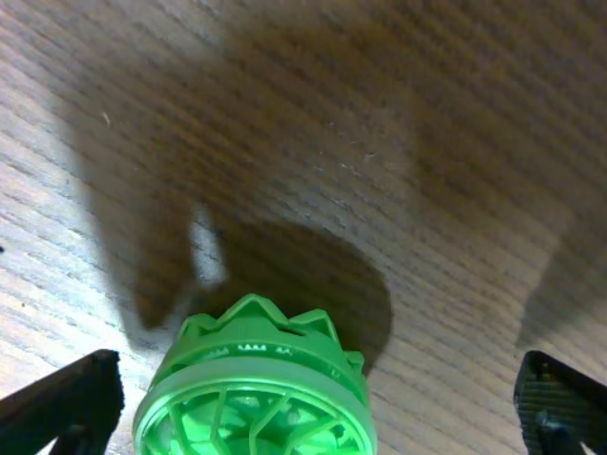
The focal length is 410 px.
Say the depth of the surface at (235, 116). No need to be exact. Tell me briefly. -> Around 0.08 metres.
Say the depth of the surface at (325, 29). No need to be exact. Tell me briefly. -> Around 0.07 metres.
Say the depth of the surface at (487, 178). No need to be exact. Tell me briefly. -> Around 0.08 metres.
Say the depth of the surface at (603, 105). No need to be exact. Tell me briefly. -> Around 0.07 metres.
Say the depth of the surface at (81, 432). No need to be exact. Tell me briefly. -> Around 0.08 metres.
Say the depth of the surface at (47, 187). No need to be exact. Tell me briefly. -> Around 0.08 metres.
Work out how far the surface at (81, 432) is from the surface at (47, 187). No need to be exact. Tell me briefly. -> The distance is about 0.05 metres.
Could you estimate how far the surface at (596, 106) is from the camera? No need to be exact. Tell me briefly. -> Depth: 0.07 metres.
